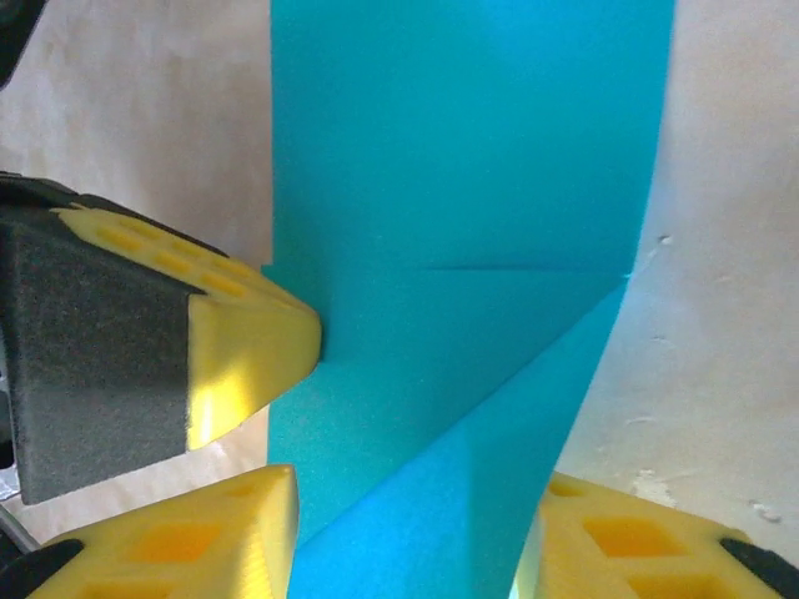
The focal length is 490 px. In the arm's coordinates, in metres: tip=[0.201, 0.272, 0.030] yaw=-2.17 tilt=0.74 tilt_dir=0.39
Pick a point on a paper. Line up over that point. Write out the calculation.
Paper: at (465, 144)
Where the gripper would land: (457, 457)
Error right in the picture ≈ 0.001 m
Error up in the picture ≈ 0.068 m
Picture right, in the arm's axes = (cos(yaw), sin(yaw)) = (cos(-2.17), sin(-2.17)) = (-0.564, -0.826)
Picture up, in the arm's axes = (-sin(yaw), cos(yaw)) = (0.826, -0.564)
Move = error right × picture right + error up × picture up = 0.001 × (-0.564, -0.826) + 0.068 × (0.826, -0.564) = (0.056, -0.039) m
Goal = tip + move = (0.201, 0.272) + (0.056, -0.039) = (0.257, 0.233) m
Length of the move = √(0.056² + (-0.039)²) = 0.068 m
Lined up to begin with (within 0.02 m)? 0.068 ≥ 0.02, so no
